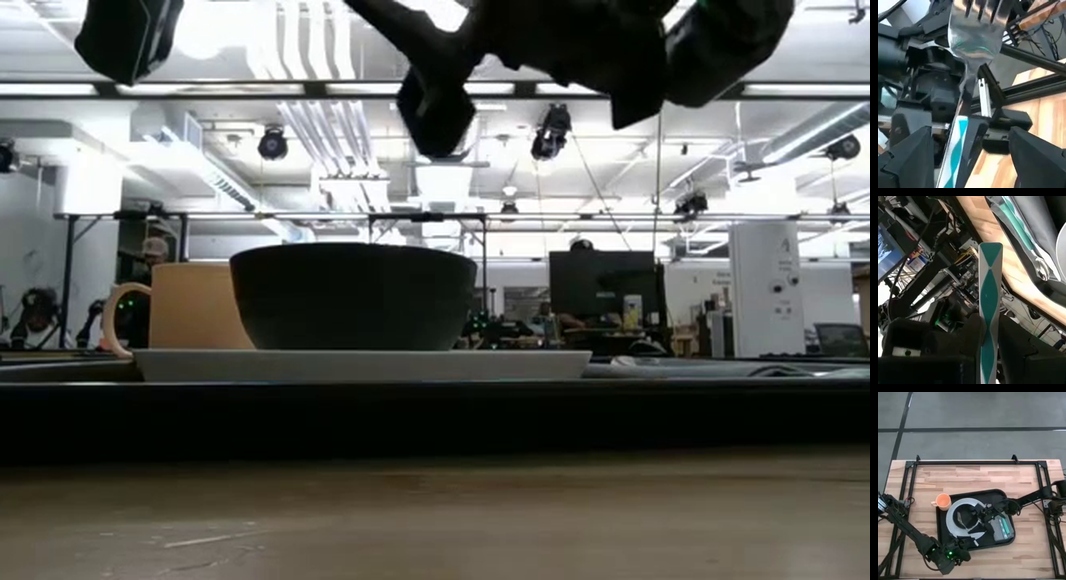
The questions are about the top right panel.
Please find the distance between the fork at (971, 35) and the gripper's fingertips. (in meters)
I estimate 0.056m.
